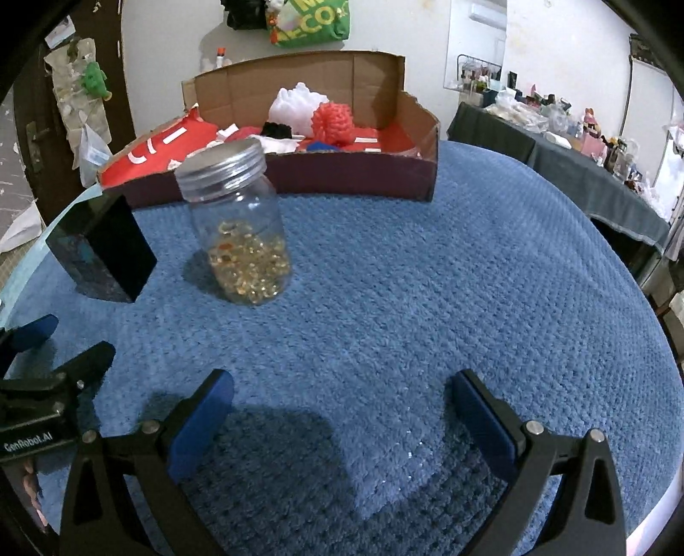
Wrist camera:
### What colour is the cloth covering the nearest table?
The cloth on the nearest table is blue.

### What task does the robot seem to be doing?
It seems to be handling items on a table, perhaps moving them to or from an open box.

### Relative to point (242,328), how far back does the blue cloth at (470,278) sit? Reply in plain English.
2.3 cm more distance.

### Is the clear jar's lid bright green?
No, the lid is silver.

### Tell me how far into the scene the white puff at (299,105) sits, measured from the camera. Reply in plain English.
About 27.4 cm from the camera.

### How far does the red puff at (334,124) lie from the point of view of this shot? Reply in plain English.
It's about 25.0 cm away.

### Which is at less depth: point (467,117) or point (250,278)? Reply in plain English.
Point (250,278) is closest.

